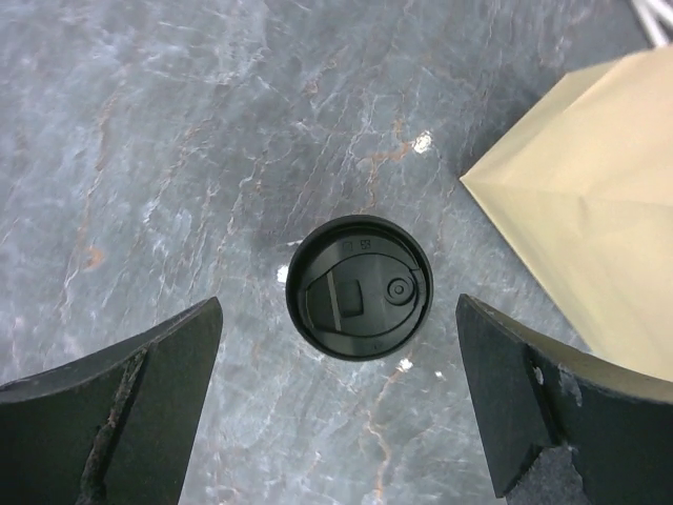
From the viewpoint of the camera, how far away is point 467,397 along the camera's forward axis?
0.364 metres

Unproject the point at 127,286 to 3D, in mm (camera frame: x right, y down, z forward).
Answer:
(-172, 26, 329)

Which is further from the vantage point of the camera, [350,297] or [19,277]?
[19,277]

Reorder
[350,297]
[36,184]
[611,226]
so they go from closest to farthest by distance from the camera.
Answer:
[611,226], [350,297], [36,184]

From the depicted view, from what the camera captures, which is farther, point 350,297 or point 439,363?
point 439,363

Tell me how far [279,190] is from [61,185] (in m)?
0.167

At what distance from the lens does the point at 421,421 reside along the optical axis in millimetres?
364

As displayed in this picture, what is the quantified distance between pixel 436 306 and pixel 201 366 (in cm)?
25.3

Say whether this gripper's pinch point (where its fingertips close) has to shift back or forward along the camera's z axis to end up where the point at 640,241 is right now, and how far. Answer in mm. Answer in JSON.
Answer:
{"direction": "forward", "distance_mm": 21}

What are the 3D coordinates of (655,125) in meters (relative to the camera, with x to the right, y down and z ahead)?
(0.130, -0.053, 0.170)

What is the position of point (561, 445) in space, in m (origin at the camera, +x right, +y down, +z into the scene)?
(0.042, 0.037, 0.078)

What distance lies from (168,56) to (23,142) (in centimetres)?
12.8

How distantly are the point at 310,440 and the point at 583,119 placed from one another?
0.316 meters

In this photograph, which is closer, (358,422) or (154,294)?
(154,294)

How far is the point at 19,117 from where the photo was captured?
304mm

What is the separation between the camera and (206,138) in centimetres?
31.5

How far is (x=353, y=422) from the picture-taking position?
0.360 metres

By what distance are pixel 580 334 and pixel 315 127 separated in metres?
0.280

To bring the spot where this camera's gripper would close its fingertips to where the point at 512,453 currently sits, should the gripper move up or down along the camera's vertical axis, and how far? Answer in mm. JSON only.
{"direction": "down", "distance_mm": 31}

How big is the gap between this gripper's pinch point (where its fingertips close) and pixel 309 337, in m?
0.099

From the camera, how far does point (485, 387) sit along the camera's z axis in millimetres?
119

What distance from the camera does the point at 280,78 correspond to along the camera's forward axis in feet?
1.024

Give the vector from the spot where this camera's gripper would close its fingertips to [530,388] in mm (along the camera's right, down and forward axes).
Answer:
(43, 11, -59)

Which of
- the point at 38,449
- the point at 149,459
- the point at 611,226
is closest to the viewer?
the point at 38,449

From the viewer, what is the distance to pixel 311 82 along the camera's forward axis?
1.031 ft

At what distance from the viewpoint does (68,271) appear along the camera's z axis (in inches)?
12.75

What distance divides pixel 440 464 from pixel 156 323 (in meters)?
0.279
